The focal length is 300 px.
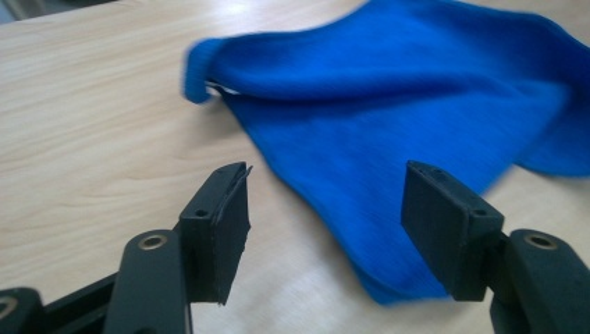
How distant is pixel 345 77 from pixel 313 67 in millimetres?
46

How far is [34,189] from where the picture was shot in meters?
0.172

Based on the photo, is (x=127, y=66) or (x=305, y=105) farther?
(x=127, y=66)

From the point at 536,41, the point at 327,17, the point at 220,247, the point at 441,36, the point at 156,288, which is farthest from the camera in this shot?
the point at 327,17

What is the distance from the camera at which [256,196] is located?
0.174 metres

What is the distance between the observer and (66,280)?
0.142m

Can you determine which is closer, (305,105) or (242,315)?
(242,315)

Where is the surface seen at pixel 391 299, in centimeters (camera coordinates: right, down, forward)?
(4.4, 6.0, 13.6)

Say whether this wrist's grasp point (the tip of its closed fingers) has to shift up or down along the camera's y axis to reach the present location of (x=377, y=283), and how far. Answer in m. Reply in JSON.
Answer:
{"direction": "down", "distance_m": 0.046}

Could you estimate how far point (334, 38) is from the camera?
273 millimetres

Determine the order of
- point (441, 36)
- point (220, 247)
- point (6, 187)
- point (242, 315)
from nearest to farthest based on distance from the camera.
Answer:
1. point (220, 247)
2. point (242, 315)
3. point (6, 187)
4. point (441, 36)

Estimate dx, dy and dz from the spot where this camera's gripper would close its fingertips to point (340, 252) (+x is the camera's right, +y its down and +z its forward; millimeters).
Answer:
(13, 36, 41)

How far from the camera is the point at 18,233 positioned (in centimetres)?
15.6

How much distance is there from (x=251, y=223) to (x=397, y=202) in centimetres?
8.3

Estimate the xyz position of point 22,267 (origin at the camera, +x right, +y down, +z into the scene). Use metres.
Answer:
(-0.132, 0.049, 0.145)

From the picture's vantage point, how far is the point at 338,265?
0.151 meters

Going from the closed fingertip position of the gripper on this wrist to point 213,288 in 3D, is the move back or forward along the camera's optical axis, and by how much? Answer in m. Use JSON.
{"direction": "back", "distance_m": 0.035}

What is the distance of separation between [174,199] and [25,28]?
252mm

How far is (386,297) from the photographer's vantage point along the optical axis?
0.137 metres

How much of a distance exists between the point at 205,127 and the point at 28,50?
18.5 cm

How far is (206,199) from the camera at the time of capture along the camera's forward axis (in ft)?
0.273

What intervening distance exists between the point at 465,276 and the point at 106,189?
182mm

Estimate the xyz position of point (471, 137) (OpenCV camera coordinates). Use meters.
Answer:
(0.116, -0.020, 0.199)

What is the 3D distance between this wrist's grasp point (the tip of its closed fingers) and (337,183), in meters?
0.068

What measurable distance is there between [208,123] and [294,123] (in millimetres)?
60

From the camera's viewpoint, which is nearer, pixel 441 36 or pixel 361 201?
pixel 361 201

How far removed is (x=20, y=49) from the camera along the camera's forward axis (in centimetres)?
25.4
